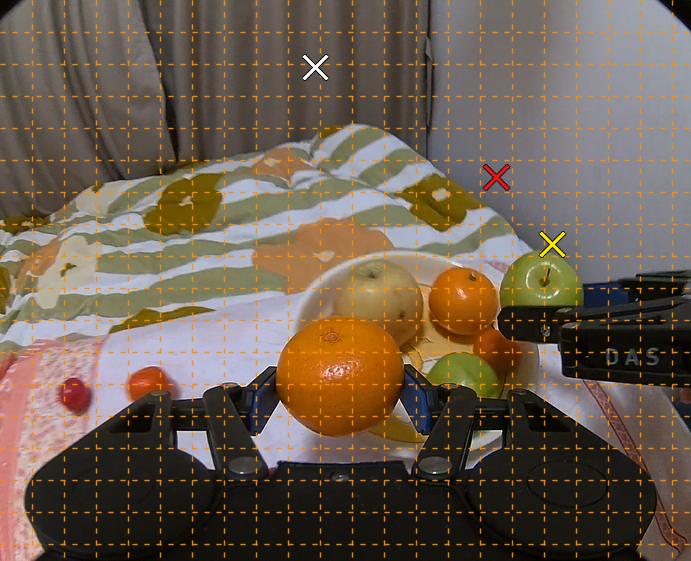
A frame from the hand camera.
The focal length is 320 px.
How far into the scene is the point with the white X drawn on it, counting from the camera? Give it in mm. ~980 mm
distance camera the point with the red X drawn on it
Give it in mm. ~926 mm
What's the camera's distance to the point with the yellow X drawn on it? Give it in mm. ~768 mm
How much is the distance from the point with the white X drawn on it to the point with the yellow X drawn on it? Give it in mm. ~1024 mm
